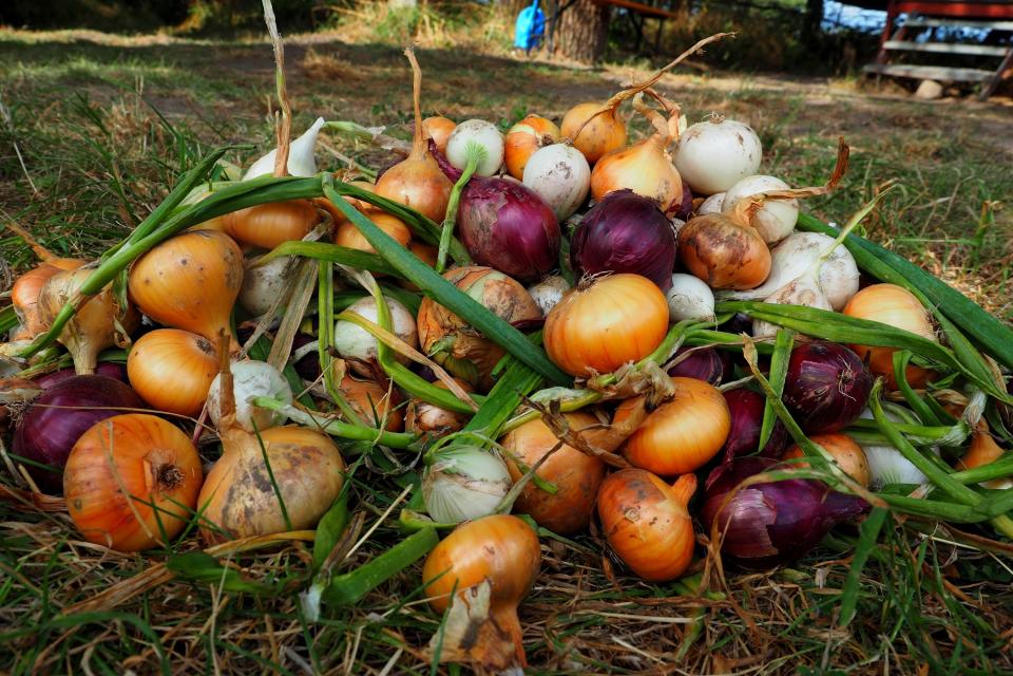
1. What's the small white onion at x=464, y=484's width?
53 mm
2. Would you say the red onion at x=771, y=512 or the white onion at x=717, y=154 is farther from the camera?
the white onion
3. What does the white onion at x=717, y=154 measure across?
72 mm
